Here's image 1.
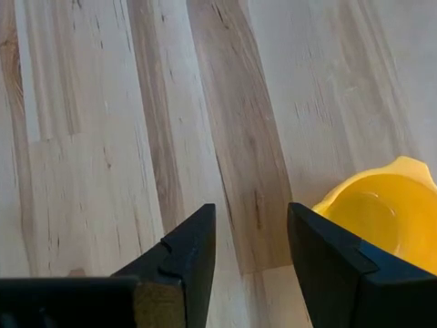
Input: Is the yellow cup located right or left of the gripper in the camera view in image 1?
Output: Right.
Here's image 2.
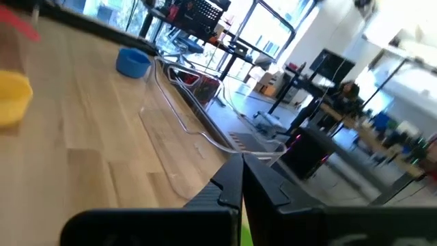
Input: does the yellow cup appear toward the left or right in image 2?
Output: Left.
